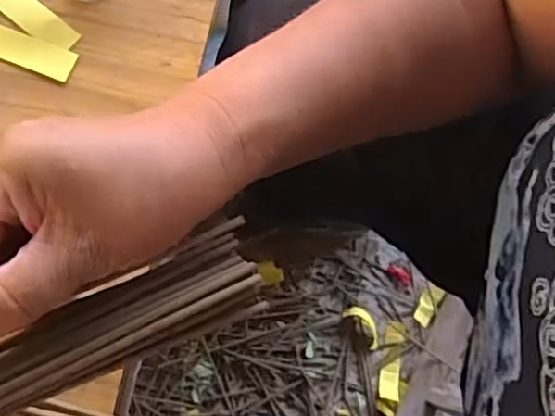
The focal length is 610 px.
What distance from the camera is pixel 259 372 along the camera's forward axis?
735 millimetres

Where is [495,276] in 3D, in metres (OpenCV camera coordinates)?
(0.085, 0.026, 0.279)

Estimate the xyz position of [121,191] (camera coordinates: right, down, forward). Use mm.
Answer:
(-53, -6, 198)

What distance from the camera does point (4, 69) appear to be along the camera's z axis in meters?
0.34

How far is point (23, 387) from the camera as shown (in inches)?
8.31

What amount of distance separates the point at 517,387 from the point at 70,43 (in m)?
0.28

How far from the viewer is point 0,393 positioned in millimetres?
209

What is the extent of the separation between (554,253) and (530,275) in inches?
0.46

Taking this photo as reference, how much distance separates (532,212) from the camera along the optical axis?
0.856 feet

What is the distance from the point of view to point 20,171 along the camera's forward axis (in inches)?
7.42

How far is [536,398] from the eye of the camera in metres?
0.24

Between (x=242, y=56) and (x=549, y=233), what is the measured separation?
0.13 metres

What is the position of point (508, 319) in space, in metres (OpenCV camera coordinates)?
(0.085, 0.041, 0.265)

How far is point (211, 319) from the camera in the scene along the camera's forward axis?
0.784ft

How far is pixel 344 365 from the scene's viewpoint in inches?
29.76
